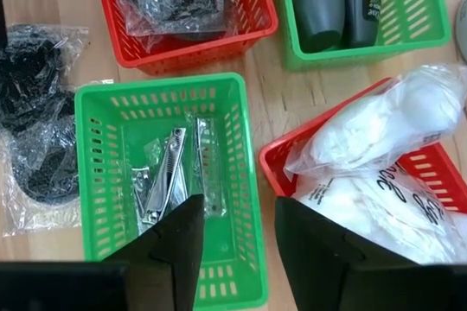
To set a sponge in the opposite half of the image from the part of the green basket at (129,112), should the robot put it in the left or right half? right
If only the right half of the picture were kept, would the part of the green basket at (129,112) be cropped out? yes
